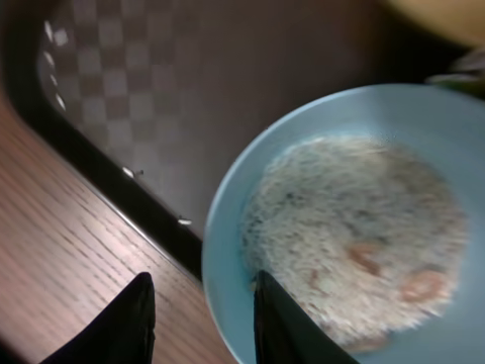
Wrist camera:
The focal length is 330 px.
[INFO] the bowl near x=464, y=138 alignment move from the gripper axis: Right by 10 cm and up by 4 cm
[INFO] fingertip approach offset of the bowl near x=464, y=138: 4 cm
